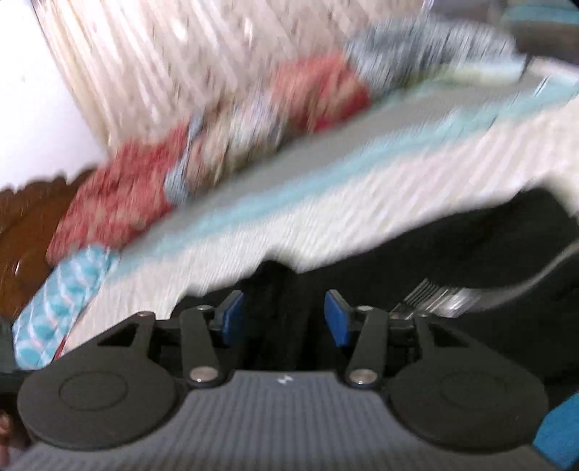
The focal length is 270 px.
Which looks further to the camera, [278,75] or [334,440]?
[278,75]

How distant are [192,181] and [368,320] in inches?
29.49

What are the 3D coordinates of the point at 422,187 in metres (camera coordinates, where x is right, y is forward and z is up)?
(0.162, 0.281, 0.052)

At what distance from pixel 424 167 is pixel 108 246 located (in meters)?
0.985

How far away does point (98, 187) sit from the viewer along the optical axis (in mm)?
1022

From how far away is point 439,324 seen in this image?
0.077 meters

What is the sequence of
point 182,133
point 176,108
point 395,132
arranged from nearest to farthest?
point 395,132, point 182,133, point 176,108

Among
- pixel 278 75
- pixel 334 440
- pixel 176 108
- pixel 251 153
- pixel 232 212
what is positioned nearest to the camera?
pixel 334 440

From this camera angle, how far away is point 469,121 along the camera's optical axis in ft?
1.085

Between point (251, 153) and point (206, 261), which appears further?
point (251, 153)

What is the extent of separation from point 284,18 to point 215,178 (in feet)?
3.053

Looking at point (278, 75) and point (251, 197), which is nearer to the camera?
point (251, 197)

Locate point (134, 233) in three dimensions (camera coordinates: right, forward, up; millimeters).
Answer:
(-503, 828, -2)

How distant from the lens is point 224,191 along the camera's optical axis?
27.54 inches

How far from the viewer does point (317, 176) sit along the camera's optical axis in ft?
1.589

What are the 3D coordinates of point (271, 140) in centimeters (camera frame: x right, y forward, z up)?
(-2.8, 68.7, 24.4)

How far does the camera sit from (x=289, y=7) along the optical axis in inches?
37.86

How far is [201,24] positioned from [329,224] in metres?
1.321

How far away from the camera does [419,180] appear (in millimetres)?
295

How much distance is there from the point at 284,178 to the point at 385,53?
18.15 inches

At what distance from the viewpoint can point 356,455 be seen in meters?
0.033

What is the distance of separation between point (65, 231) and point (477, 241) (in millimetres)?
1307

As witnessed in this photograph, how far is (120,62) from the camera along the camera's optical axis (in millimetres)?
1124
